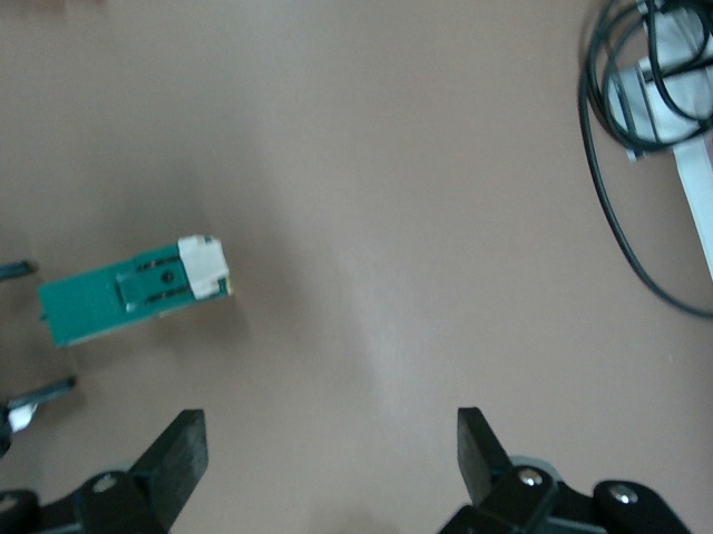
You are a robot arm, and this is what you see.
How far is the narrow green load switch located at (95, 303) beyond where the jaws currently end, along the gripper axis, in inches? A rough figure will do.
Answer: 5 inches
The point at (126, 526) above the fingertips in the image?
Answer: No
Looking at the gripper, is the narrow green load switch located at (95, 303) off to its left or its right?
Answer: Left
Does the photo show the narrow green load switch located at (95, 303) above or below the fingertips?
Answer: Above
